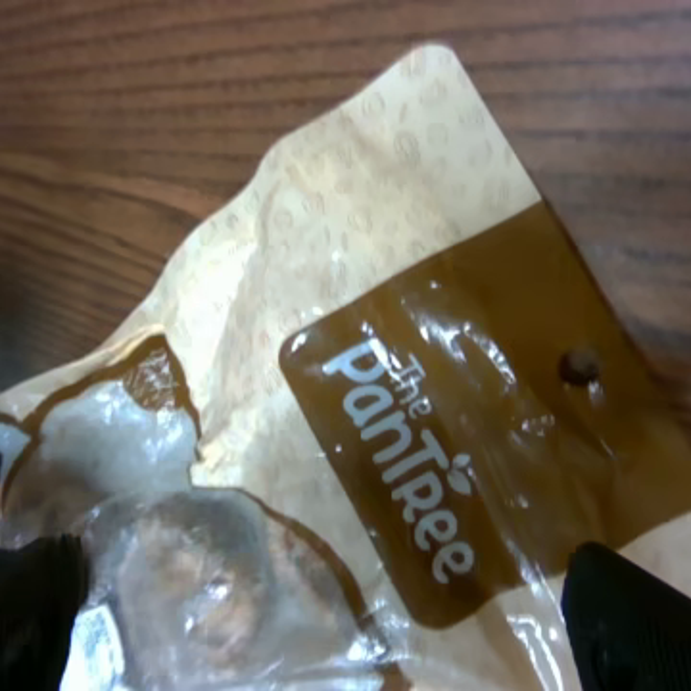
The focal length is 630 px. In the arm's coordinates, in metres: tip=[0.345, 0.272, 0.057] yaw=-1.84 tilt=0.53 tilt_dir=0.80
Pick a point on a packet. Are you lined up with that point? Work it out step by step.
Packet: at (365, 384)
Where the gripper would land: (427, 465)
Offset right in the image ~ -0.015 m
Offset up in the image ~ 0.017 m
Image right, in the arm's axes = (cos(yaw), sin(yaw)) = (cos(-1.84), sin(-1.84)) = (-0.266, -0.964)
Image up, in the arm's axes = (-sin(yaw), cos(yaw)) = (0.964, -0.266)
Move = offset right * image right + offset up * image up = -0.015 * (-0.266, -0.964) + 0.017 * (0.964, -0.266) = (0.020, 0.010) m
Goal = tip + move = (0.345, 0.272) + (0.020, 0.010) = (0.365, 0.282) m
Length of the move = sqrt(0.020**2 + 0.010**2) = 0.022 m
Lined up (within 0.02 m)? 0.022 >= 0.02, so no
